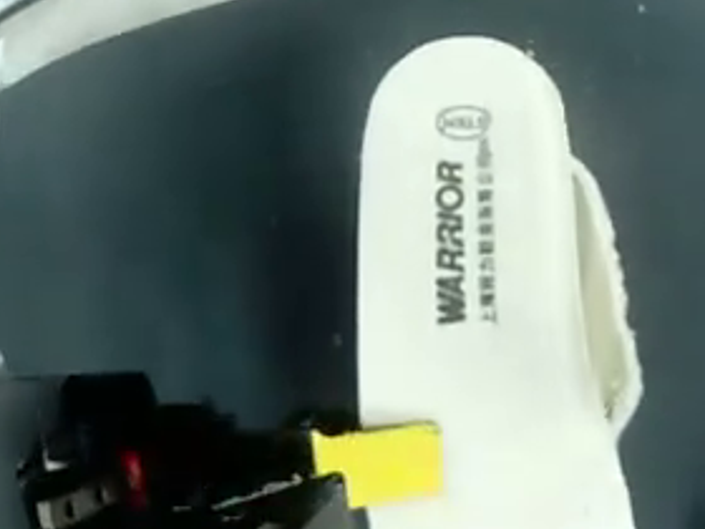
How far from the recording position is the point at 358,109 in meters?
0.34

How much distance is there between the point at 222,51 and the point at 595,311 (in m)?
0.31

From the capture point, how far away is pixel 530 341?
0.15 metres

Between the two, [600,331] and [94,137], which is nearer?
[600,331]

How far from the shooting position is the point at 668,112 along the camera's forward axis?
273 mm

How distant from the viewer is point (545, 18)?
29.3 centimetres

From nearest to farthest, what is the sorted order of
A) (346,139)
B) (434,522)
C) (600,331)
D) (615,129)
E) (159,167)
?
(434,522)
(600,331)
(615,129)
(346,139)
(159,167)

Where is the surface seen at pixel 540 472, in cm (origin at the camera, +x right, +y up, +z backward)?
(5.4, -6.3, -14.4)

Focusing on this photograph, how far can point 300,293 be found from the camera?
1.188ft

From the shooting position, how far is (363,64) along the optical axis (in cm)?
33.4

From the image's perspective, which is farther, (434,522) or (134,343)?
(134,343)

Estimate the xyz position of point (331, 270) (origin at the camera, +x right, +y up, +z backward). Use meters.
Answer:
(-0.014, -0.004, -0.353)

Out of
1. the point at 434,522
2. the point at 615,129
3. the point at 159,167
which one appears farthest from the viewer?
the point at 159,167

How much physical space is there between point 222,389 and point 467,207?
292 millimetres

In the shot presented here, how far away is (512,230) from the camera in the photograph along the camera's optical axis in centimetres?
15.5

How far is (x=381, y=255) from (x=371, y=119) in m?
0.04

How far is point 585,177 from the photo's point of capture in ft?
0.83

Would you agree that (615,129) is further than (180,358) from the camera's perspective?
No

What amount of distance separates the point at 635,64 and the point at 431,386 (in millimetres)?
248

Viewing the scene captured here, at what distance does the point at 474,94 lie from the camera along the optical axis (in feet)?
0.54

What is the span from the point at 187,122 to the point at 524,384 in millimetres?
328

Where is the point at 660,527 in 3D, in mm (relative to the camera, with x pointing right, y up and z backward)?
(206, -190, -297)

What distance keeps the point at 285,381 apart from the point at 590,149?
25.6cm
